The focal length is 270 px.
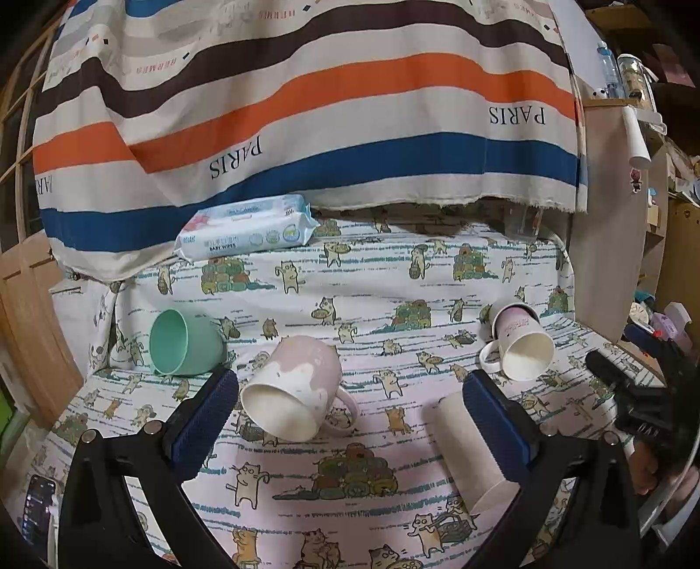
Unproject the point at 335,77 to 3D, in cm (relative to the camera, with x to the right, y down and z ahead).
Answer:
(-2.0, -32.8, 31.6)

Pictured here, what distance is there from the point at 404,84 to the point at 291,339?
0.398 m

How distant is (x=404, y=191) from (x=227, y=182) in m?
0.305

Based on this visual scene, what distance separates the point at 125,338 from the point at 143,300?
0.250ft

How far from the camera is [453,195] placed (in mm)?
358

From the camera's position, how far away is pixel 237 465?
207 mm

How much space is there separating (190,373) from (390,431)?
10.68 inches

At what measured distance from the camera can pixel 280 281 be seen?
385 millimetres

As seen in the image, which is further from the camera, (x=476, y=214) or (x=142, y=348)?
(x=476, y=214)

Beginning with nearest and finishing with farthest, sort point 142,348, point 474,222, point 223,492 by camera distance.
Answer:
1. point 223,492
2. point 142,348
3. point 474,222

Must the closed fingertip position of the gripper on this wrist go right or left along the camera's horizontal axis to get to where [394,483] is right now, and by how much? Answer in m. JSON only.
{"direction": "right", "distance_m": 0.042}

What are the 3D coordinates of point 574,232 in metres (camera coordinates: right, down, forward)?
(0.511, -0.135, 0.439)

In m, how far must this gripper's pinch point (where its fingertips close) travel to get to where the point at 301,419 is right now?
0.156

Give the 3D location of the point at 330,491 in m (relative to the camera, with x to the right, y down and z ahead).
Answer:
(-0.016, 0.176, 0.190)

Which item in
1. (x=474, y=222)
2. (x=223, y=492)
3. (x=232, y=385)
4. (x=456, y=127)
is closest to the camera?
(x=232, y=385)

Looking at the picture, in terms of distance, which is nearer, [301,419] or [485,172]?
[301,419]

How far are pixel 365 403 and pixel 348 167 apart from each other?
34.2 cm

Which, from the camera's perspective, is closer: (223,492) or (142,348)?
(223,492)

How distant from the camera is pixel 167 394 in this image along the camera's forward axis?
0.962 feet

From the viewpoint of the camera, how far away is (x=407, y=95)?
0.324 m

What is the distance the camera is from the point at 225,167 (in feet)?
1.324

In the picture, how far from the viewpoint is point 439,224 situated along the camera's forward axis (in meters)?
0.503

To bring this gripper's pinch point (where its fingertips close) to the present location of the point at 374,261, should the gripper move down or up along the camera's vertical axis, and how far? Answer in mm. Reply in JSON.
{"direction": "up", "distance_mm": 81}

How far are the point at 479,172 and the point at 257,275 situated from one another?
0.384m

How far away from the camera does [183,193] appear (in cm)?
37.7

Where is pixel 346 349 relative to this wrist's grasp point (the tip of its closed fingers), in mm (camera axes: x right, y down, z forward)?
(-3, 52, 268)

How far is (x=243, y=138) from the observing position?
1.241 ft
